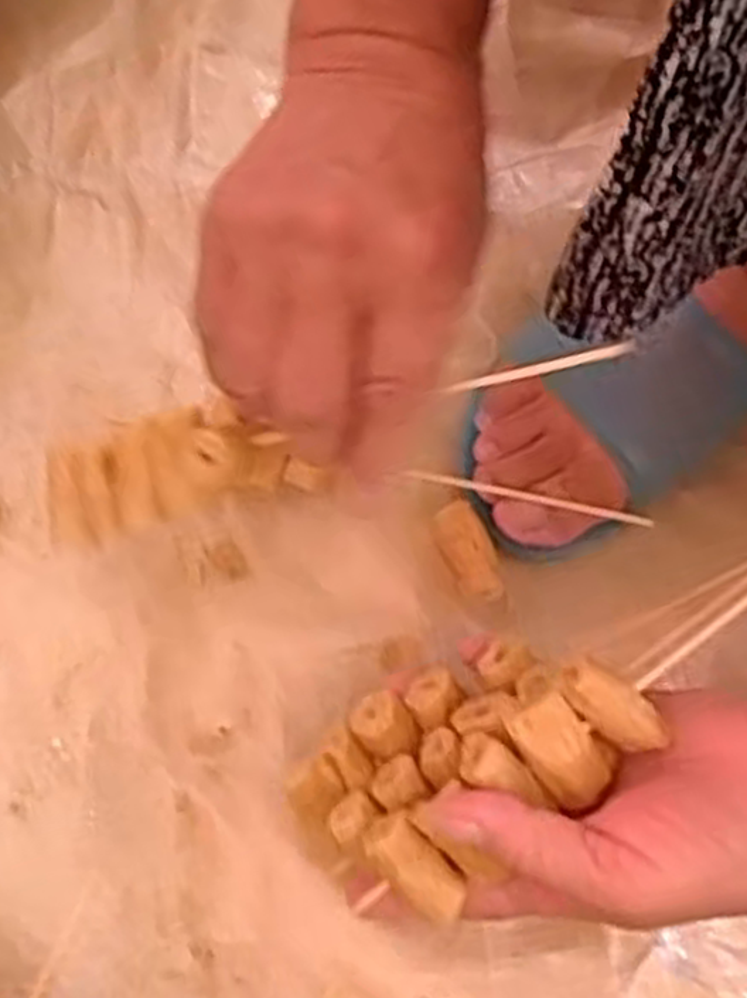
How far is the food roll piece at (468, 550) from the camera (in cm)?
44.0
